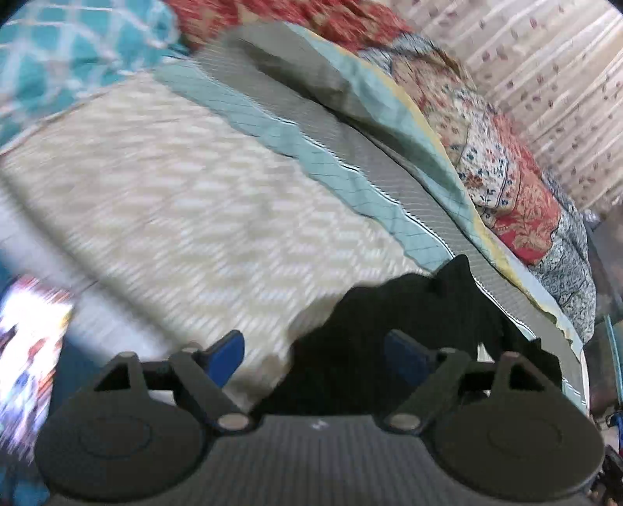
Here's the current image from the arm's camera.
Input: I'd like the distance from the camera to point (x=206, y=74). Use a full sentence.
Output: Point (x=206, y=74) sits 381 millimeters from the camera.
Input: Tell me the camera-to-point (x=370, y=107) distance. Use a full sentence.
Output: The camera is separated from point (x=370, y=107) by 473 millimeters.
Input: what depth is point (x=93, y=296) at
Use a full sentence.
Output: From the viewpoint of this photo, point (x=93, y=296) is 179 millimeters away.
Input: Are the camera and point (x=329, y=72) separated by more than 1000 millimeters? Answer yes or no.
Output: No.
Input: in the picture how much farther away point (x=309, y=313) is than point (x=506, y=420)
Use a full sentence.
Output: The range offset of point (x=309, y=313) beyond point (x=506, y=420) is 218 millimeters.
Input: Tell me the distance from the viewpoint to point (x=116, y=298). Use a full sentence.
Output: Looking through the camera, point (x=116, y=298) is about 187 millimeters away.
